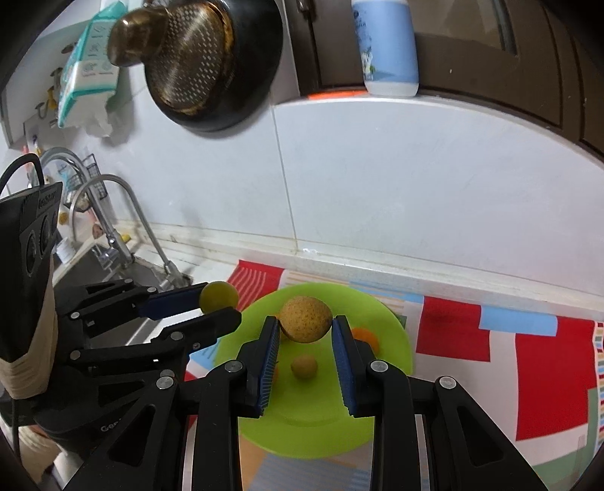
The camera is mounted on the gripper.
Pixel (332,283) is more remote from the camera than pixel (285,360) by 6.2 centimeters.
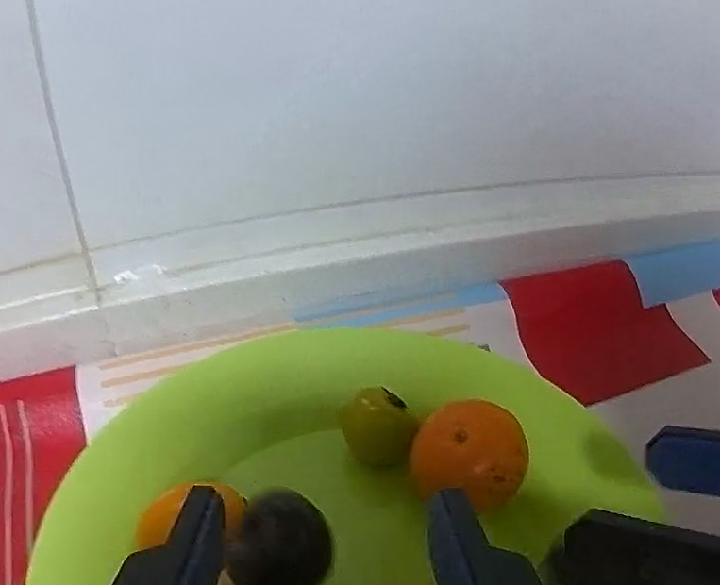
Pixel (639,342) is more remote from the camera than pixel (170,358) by 4.0 centimeters.
